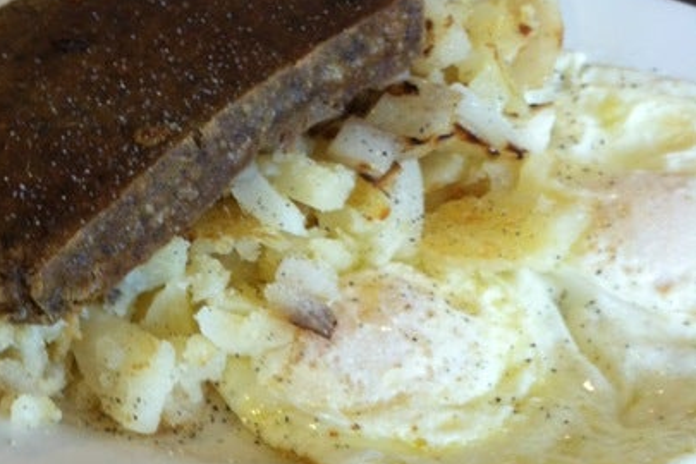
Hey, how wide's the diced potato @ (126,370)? ~22 mm
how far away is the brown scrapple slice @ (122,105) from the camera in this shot ~404 mm
